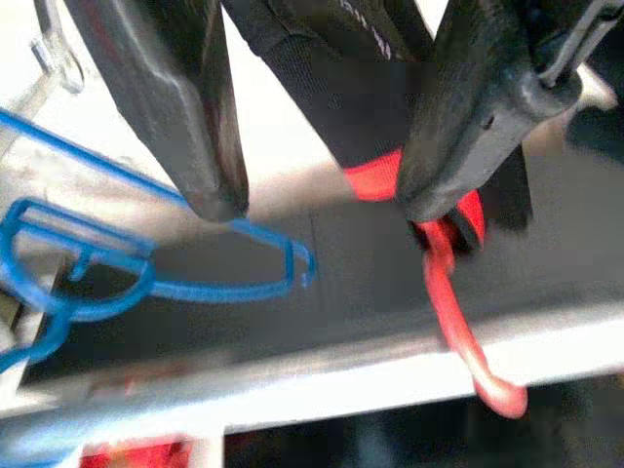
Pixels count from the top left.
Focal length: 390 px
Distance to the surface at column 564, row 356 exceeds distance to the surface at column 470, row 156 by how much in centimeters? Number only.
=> 8.2
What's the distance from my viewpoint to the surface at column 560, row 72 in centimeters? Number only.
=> 6.0
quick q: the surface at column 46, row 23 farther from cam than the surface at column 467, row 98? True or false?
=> True
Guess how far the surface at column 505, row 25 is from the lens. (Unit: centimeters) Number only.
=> 6.1
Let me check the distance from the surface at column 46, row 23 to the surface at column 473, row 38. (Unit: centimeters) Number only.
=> 78.6
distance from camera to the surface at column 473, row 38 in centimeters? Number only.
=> 6.4
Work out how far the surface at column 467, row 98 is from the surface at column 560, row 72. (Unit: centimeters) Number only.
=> 1.4
